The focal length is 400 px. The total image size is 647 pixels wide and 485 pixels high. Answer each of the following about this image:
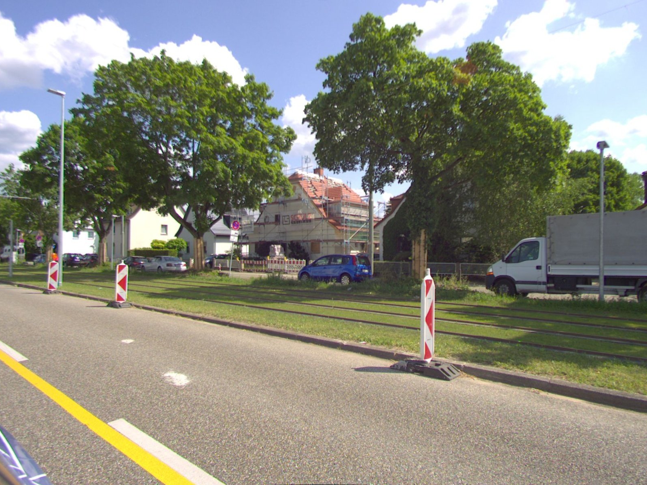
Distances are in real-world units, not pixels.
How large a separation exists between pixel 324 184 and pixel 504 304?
33.6 metres

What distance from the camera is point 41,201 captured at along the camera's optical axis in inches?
1811

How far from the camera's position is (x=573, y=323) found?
8.81 meters

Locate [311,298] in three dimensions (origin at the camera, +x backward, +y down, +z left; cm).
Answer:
(-1409, 188, 41)

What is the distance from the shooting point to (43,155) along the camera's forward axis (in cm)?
3460

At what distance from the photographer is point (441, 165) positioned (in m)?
18.3

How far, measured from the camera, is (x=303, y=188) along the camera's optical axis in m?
40.2

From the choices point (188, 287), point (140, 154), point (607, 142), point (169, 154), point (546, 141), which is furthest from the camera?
point (169, 154)

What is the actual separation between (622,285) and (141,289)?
18.6 m

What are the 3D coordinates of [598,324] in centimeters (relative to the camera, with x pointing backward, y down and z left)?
(-857, 170, -584)

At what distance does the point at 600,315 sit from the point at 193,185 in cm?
2081

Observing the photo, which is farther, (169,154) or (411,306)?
(169,154)

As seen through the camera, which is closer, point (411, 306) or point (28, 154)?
point (411, 306)

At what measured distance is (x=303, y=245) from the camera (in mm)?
39652

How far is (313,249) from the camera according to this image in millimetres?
39233

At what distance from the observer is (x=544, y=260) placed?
13349 mm

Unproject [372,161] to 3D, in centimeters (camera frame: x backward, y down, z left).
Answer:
(-1944, -379, -235)

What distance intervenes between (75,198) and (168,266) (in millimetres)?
14512

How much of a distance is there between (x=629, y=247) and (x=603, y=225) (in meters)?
0.90

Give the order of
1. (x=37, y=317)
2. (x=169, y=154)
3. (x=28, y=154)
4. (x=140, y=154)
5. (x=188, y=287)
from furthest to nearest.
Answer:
(x=28, y=154) > (x=169, y=154) > (x=140, y=154) > (x=188, y=287) > (x=37, y=317)

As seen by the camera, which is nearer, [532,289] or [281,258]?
[532,289]

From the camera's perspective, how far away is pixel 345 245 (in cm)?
3834

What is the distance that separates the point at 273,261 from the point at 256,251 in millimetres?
7668
